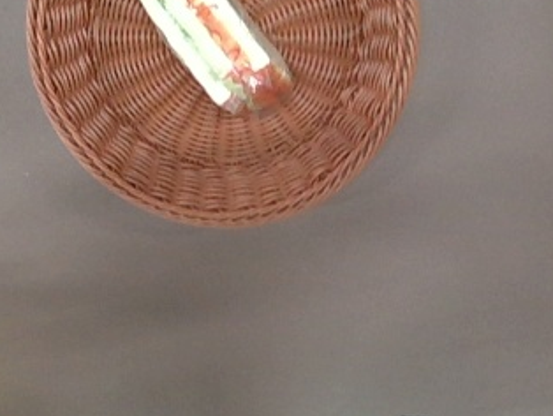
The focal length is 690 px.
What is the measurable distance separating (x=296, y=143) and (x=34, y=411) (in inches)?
14.69

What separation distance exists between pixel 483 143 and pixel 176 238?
0.283m

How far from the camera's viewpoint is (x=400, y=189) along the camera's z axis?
2.000 feet

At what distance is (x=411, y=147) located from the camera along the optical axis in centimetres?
59.8

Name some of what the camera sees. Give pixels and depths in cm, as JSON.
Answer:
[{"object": "basket", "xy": [106, 129], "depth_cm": 55.4}, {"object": "sandwich", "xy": [212, 29], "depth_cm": 45.9}]

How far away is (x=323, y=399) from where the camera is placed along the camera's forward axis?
0.675 metres

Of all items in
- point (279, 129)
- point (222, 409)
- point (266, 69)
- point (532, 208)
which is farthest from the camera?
point (222, 409)

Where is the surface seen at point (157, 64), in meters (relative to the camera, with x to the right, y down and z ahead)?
(-0.097, -0.117, 0.552)

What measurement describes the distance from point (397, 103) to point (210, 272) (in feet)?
0.756

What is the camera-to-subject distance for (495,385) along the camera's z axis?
677 mm

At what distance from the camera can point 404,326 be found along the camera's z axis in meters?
0.654

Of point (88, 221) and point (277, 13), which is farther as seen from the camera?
point (88, 221)

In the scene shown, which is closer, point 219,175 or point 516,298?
point 219,175

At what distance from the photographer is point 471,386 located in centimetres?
67.7

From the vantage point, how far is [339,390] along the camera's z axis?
673 mm

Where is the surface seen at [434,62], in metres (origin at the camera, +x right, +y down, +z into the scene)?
(0.131, -0.122, 0.576)

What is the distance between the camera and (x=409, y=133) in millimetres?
594

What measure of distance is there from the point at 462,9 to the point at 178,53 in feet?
0.807
